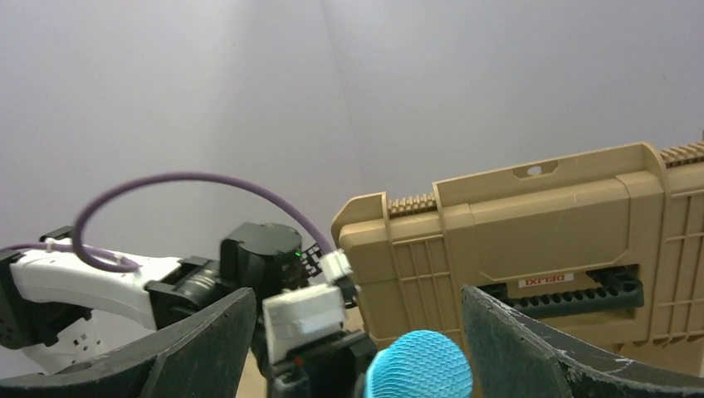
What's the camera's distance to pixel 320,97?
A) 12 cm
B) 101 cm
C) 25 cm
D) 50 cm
B

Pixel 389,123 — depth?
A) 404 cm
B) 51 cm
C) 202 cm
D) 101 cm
D

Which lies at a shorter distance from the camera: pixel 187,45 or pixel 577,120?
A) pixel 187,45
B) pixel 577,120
B

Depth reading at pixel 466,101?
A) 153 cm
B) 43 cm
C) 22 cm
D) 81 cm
D

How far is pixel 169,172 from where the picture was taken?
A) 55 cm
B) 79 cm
B

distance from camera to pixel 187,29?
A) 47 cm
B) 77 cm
B

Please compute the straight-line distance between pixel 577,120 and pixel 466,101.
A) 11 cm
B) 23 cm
B

